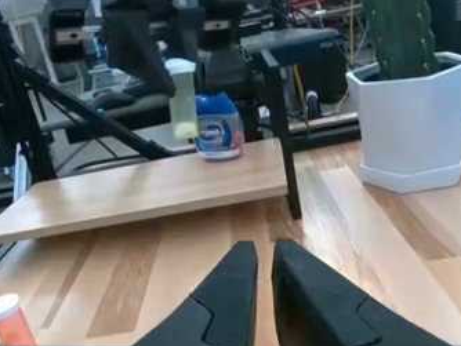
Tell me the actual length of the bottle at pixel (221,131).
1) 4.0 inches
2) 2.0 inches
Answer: 1) 4.0 inches
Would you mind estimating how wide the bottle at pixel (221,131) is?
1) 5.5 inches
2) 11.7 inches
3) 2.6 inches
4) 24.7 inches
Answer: 3) 2.6 inches
